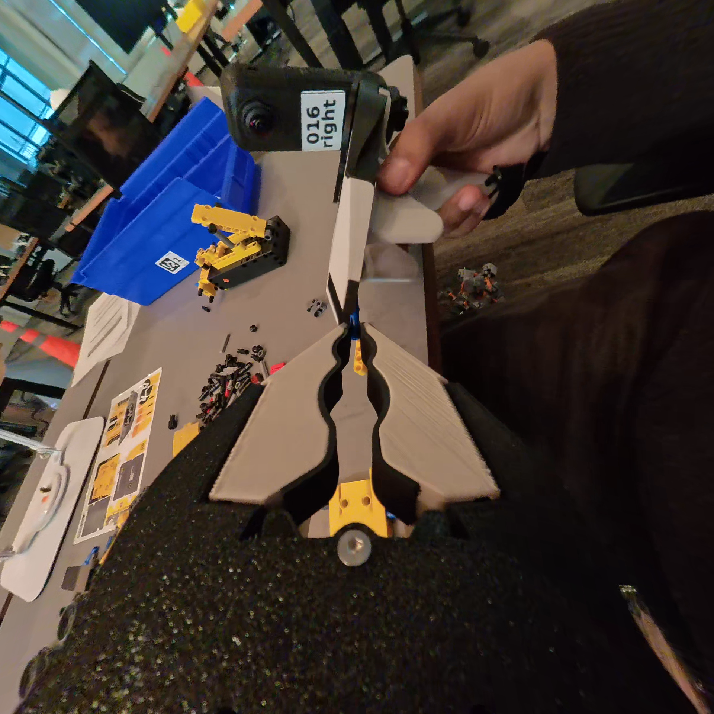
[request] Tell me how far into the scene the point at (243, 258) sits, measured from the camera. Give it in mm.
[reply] 347mm
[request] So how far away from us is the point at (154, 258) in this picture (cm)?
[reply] 44.1cm
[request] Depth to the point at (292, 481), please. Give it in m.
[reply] 0.067m
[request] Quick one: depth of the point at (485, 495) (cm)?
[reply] 6.5cm
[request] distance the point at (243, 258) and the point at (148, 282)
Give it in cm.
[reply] 24.6cm
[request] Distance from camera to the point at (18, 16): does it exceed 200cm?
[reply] yes
